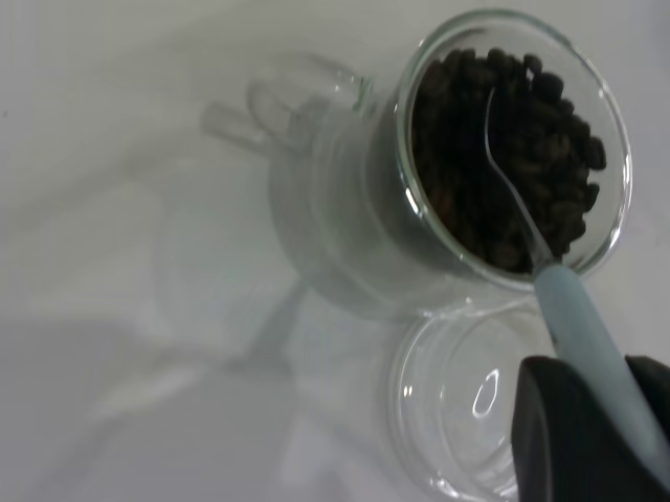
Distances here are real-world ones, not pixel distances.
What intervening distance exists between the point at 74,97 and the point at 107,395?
0.104m

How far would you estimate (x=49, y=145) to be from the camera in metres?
0.221

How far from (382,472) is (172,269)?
0.111 m

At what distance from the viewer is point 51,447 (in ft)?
0.669

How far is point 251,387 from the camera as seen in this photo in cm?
23.3

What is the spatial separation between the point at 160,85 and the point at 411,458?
0.173 meters

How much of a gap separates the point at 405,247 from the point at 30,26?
0.159 metres

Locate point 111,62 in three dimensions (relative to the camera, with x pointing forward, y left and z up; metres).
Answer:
(0.234, 0.084, 0.071)

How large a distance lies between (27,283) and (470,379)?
0.566ft

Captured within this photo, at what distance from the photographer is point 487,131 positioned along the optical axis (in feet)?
0.671

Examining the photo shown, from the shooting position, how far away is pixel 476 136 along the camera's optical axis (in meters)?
0.203

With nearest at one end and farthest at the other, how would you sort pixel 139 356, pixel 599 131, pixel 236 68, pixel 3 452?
pixel 3 452
pixel 139 356
pixel 236 68
pixel 599 131

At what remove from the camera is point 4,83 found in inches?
8.60

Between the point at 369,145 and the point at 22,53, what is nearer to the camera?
the point at 22,53

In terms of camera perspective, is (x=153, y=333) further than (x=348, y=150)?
No

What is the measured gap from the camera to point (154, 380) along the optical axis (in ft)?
0.721

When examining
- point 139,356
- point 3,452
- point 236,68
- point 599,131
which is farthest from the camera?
point 599,131

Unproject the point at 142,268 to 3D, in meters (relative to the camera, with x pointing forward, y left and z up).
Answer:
(0.224, 0.069, -0.003)

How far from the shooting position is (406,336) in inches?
10.29

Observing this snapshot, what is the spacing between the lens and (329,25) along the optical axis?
0.274 m

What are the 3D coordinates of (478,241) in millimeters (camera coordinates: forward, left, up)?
(198, -42, 5)

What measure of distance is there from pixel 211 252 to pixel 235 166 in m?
0.035

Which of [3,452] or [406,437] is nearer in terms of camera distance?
[3,452]
